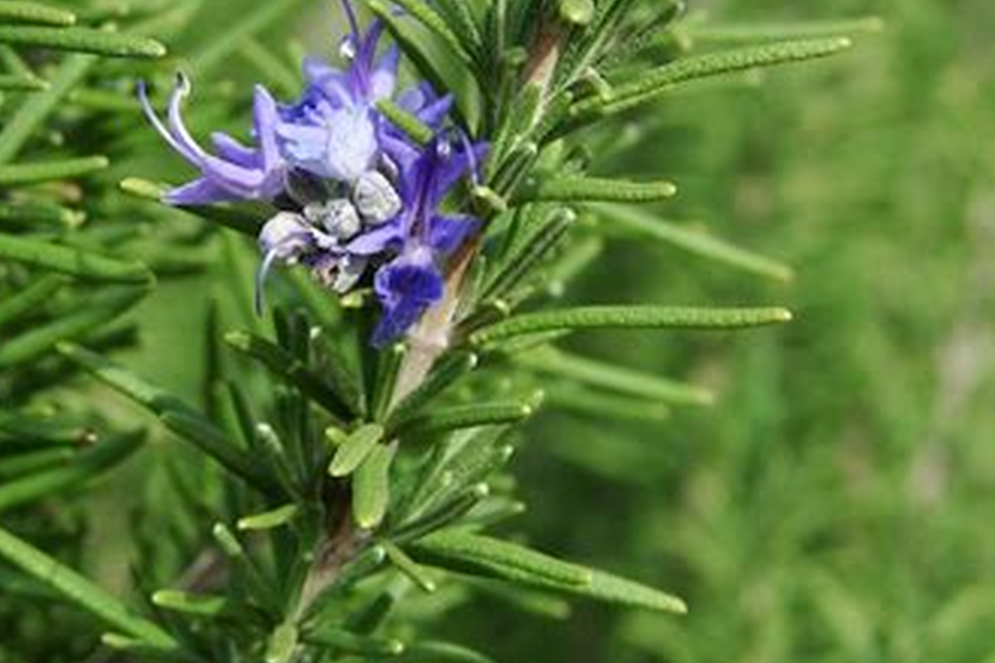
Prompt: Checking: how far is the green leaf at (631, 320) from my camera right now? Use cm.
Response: 20.4

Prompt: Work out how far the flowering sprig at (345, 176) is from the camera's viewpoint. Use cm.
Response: 20.1

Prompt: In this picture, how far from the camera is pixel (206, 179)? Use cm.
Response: 20.4

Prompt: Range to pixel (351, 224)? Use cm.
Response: 20.0

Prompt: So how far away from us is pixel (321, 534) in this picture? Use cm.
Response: 21.2

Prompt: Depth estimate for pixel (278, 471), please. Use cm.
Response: 21.4

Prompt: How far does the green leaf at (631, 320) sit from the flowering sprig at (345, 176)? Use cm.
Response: 2.3

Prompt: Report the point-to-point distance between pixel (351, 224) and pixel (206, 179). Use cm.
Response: 1.1

